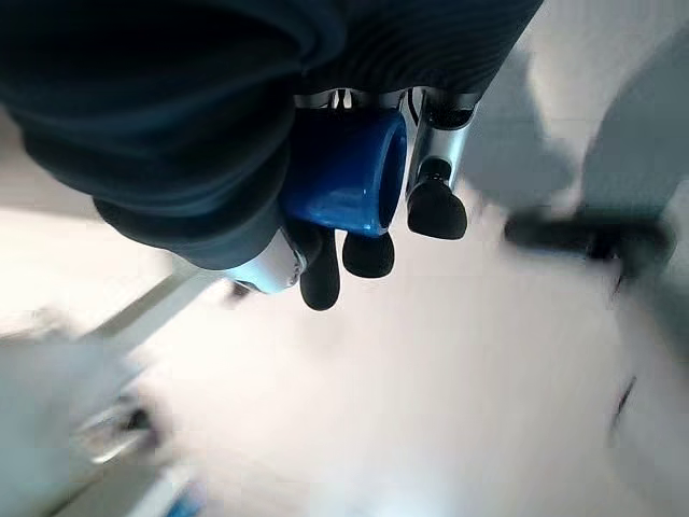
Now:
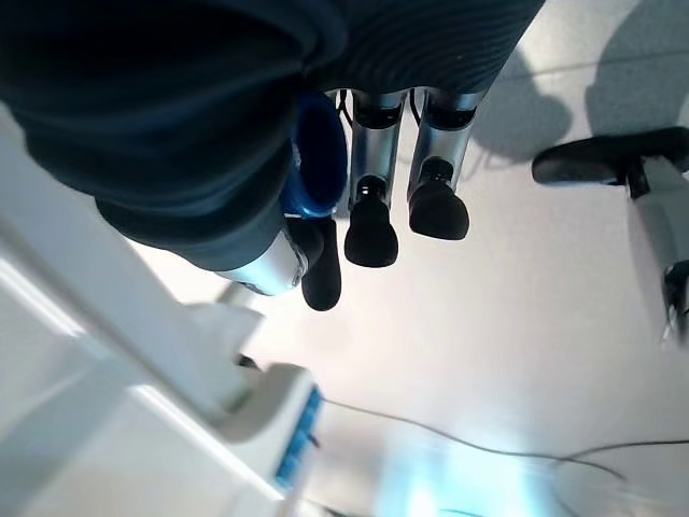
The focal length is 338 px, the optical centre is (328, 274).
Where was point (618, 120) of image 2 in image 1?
[614, 189]
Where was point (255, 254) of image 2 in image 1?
on the gripper
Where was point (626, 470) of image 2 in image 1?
out of view
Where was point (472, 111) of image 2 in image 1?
on the gripper
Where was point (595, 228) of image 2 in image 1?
[569, 305]
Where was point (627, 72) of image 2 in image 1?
[634, 137]
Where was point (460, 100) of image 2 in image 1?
on the gripper
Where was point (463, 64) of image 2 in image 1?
on the gripper
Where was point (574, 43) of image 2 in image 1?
[584, 93]
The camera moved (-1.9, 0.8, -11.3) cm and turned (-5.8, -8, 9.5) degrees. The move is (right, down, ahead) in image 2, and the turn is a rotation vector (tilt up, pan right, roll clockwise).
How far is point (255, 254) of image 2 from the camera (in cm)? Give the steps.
Match in image 1: it moves with the camera, so can't triangulate
Depth ≈ 8.2 cm
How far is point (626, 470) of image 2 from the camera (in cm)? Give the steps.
Match in image 1: out of view, so can't triangulate
Depth ≈ 94.7 cm
